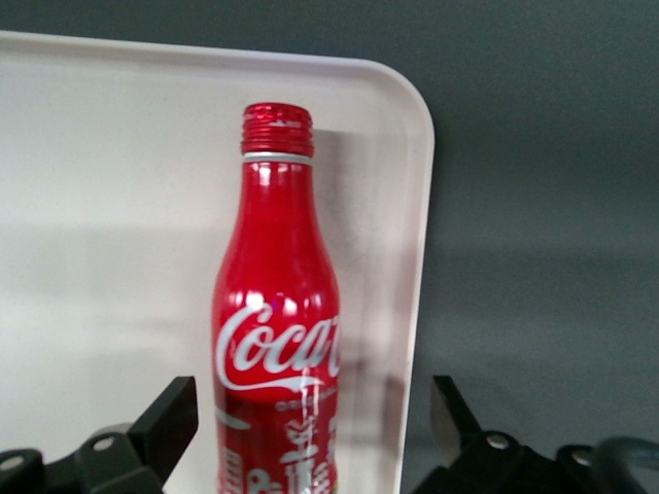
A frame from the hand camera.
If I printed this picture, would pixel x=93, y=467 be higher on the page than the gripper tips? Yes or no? No.
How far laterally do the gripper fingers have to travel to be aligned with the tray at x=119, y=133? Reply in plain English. I need to move sideways to line up with the tray, and the move is 9.2 cm left.
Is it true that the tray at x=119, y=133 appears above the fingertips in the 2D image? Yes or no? Yes.
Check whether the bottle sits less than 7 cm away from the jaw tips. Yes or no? yes
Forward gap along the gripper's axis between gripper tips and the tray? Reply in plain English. Projected onto the approach axis, the distance from the fingertips to the tray comes to 4.4 cm.
